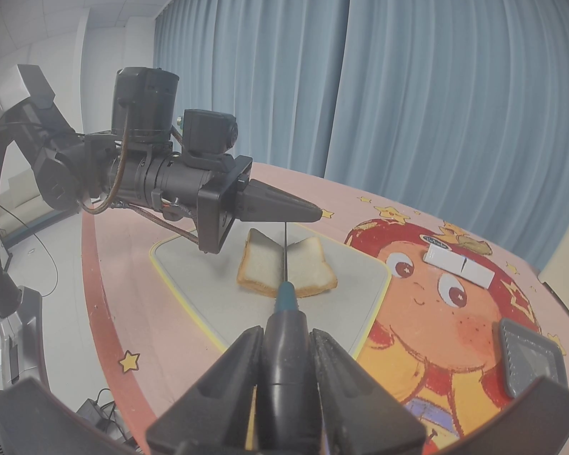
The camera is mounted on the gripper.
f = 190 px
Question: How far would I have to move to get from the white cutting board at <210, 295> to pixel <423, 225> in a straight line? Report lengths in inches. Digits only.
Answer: 16.6

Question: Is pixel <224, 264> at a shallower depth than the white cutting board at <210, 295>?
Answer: no

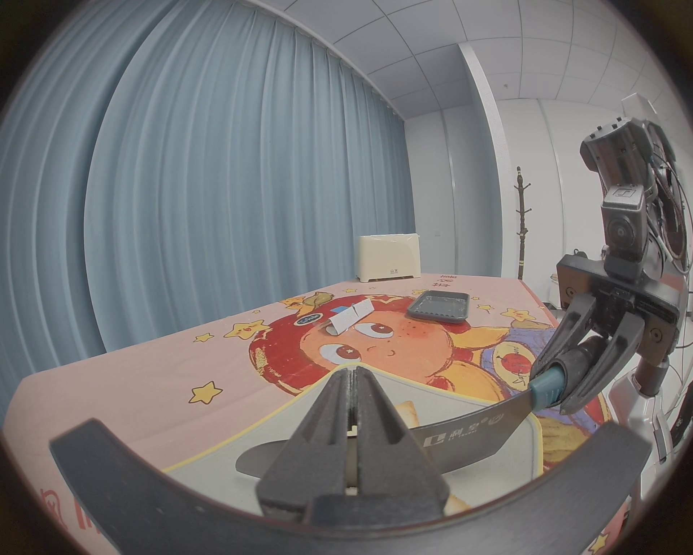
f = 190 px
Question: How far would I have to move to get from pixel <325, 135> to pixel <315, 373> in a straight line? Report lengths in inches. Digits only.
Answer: 60.9

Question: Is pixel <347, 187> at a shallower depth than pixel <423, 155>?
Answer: yes

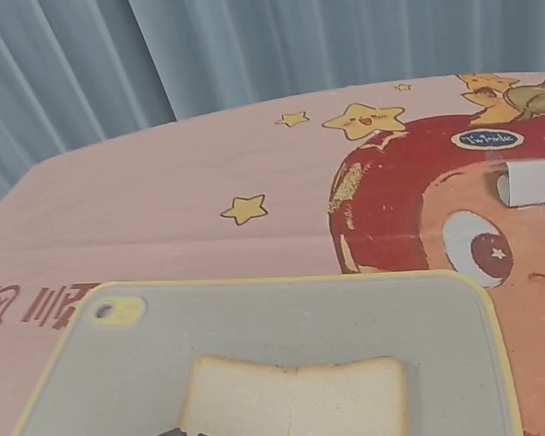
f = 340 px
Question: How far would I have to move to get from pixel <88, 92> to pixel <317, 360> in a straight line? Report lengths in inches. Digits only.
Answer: 41.7

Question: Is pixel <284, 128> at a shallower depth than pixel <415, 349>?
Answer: no

